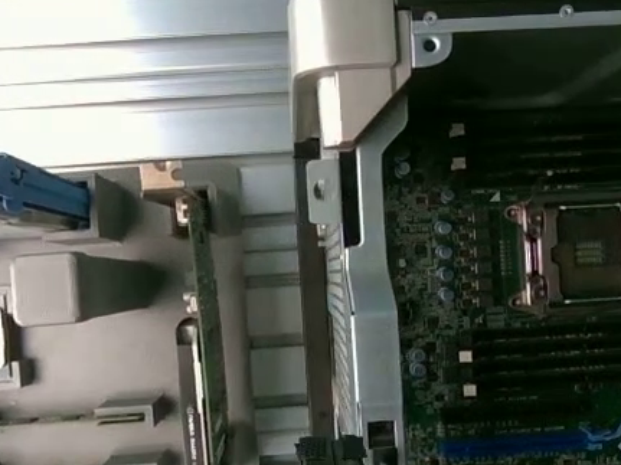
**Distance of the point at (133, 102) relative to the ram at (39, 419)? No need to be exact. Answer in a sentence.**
The distance from the ram at (39, 419) to the point at (133, 102) is 0.21 m.

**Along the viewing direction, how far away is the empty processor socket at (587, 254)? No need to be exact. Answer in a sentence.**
The empty processor socket at (587, 254) is at a depth of 0.36 m.

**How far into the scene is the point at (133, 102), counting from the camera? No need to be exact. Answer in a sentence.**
Relative to the camera, the point at (133, 102) sits at a depth of 0.38 m.

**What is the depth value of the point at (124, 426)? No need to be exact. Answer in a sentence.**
The distance from the camera to the point at (124, 426) is 0.35 m.

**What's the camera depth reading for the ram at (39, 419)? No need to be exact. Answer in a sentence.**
From the lens, the ram at (39, 419) is about 0.34 m away.

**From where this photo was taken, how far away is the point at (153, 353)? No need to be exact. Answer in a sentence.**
The camera sees the point at (153, 353) at a depth of 0.36 m.

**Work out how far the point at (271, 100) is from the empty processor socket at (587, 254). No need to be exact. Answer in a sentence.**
The real-world distance between the point at (271, 100) and the empty processor socket at (587, 254) is approximately 0.22 m.

